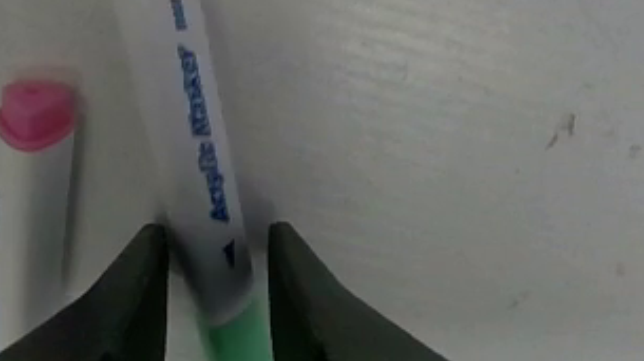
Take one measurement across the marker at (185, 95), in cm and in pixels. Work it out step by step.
Real size: about 1.3 cm
Opposite edges: (140, 104), (217, 89)
Apparent size = sqrt((217 - 140)^2 + (104 - 89)^2) = 78 px
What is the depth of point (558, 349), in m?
0.169
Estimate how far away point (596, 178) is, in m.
0.150
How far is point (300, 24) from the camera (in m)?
0.133
